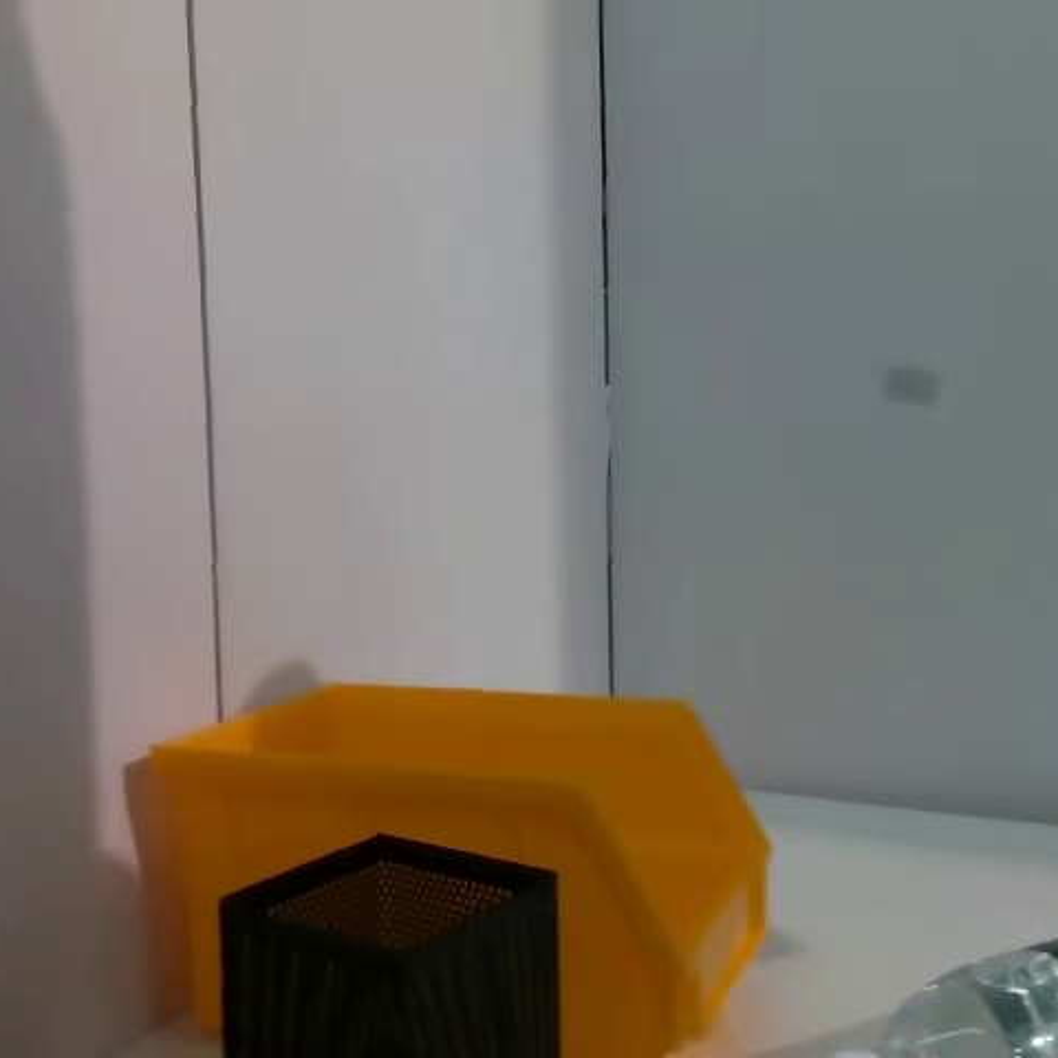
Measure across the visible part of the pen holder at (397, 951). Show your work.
True size ≈ 9.7 cm
Edge pixels: (221, 946), (558, 946)
Size in the image = 558 - 221 = 337 px
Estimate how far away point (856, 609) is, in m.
0.851
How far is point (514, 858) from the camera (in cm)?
47.1
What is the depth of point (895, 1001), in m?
0.562
